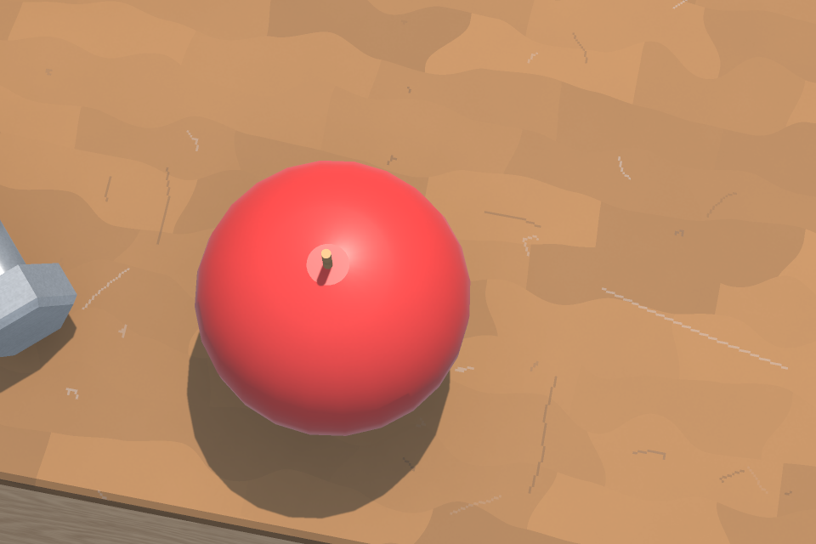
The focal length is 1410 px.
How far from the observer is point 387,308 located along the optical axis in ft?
1.188

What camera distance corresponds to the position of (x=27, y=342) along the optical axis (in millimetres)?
421

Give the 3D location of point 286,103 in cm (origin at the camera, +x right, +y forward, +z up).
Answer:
(-3.9, 44.9, 5.4)

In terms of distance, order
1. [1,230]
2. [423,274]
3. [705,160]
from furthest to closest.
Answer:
[705,160], [1,230], [423,274]

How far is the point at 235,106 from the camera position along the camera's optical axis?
0.448 meters

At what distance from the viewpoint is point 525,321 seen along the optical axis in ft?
1.413

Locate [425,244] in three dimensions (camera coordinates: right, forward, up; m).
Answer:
(0.005, 0.372, 0.007)

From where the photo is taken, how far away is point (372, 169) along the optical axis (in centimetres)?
38.7

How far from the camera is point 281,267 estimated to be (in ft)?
1.189

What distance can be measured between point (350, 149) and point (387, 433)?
91 millimetres

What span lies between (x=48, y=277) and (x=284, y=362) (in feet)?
0.291

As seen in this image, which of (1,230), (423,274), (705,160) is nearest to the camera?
(423,274)

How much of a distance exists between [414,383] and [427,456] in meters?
0.052

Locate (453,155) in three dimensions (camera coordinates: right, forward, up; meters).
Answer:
(0.014, 0.445, 0.037)

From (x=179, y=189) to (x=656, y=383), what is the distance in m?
0.159

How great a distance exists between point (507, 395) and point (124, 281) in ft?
0.402

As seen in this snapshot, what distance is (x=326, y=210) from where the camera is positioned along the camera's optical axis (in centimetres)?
36.7

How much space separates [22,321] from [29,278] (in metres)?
0.013

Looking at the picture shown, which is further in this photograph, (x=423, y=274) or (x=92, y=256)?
(x=92, y=256)

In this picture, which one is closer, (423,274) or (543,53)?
(423,274)

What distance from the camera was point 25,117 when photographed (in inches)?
17.57

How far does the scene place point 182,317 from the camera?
43.0 cm
